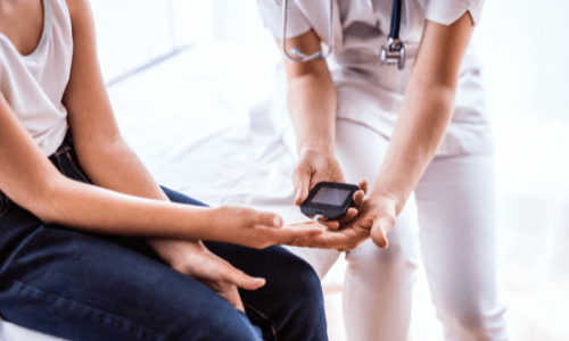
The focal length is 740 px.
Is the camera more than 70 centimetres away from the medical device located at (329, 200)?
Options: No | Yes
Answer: Yes
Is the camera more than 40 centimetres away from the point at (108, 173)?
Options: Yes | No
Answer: Yes
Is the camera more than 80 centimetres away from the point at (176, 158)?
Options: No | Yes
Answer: Yes
